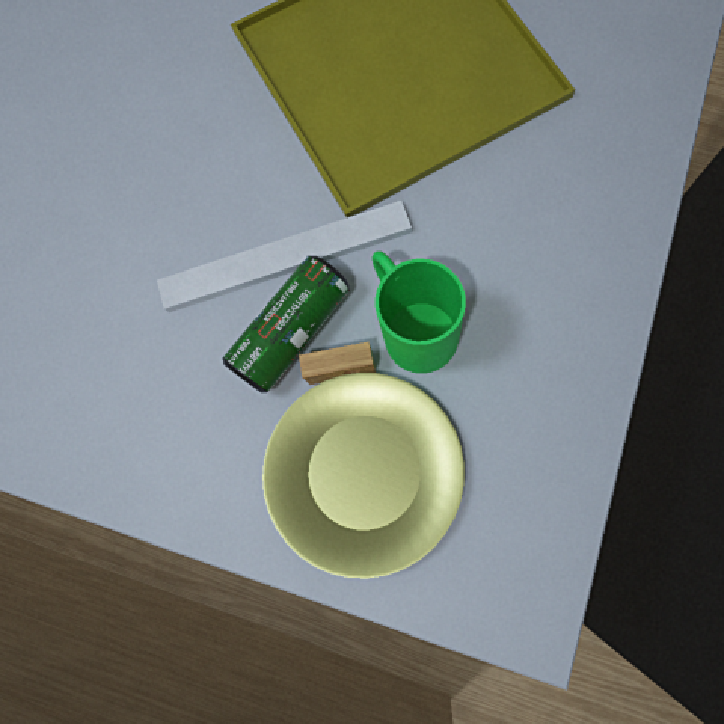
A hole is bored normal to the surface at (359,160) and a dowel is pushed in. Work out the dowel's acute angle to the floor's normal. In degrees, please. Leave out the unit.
0
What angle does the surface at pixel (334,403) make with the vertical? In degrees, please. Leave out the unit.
73
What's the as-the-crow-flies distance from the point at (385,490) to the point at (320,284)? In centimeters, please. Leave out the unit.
20
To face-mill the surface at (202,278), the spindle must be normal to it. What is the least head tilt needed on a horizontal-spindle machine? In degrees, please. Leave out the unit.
90
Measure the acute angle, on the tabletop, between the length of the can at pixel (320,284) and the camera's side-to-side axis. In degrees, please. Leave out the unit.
52
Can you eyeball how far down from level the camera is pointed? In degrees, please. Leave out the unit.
75
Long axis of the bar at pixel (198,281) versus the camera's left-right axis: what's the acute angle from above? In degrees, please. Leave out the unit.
18
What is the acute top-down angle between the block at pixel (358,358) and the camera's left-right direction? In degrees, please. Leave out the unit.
10
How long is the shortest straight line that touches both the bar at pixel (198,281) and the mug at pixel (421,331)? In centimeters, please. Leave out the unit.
5
